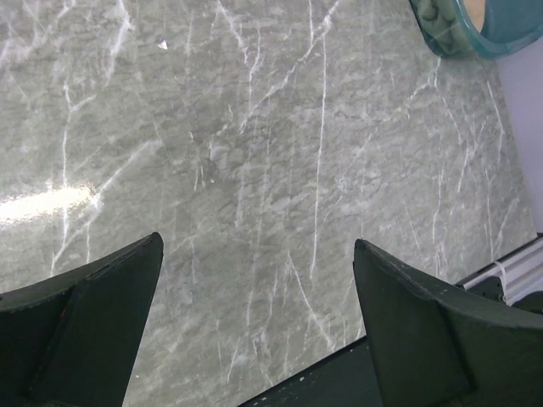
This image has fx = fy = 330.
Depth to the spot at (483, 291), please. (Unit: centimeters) 54.2cm
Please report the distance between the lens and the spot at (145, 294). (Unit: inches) 5.1in
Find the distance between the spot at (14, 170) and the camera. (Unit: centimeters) 30.3cm
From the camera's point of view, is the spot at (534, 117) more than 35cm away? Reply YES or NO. YES
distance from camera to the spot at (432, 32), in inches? 20.7in
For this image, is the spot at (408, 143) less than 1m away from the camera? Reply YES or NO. YES
